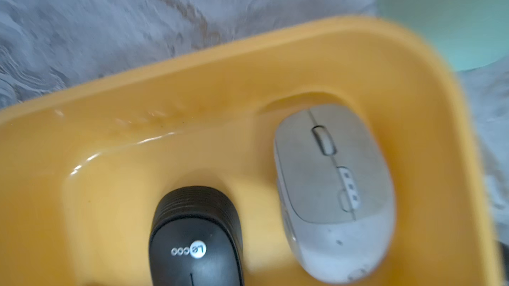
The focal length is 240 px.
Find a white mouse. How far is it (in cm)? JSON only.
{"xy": [335, 187], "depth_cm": 12.6}
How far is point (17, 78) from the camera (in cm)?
17.7
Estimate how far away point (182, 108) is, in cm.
15.0
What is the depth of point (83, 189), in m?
0.173
